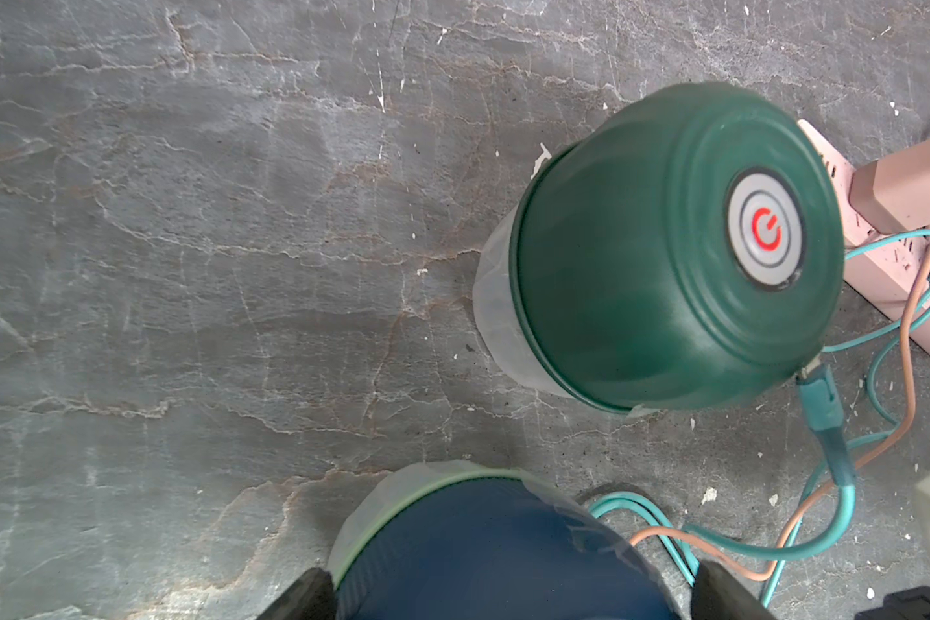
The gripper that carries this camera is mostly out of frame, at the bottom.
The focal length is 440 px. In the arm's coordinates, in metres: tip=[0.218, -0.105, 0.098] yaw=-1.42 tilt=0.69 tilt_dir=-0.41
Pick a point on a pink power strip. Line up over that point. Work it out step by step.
Pink power strip: pixel (882, 273)
Going straight down, the gripper lands at: (511, 595)
Gap right in the picture ≈ 0.284 m
Gap up in the picture ≈ 0.112 m
Picture right, in the arm's axes = (cos(yaw), sin(yaw)) = (cos(-1.42), sin(-1.42)) = (0.150, -0.989)
Picture up, in the arm's axes = (-sin(yaw), cos(yaw)) = (0.989, 0.150)
Move = gap right * picture right + gap up * picture up = 0.284 * (0.150, -0.989) + 0.112 * (0.989, 0.150) = (0.153, -0.264) m
New position = tip + move = (0.218, -0.105) + (0.153, -0.264) = (0.371, -0.369) m
Length of the move = sqrt(0.153^2 + (-0.264)^2) = 0.305 m
Lined up already (within 0.02 m)? 0.305 >= 0.02, so no
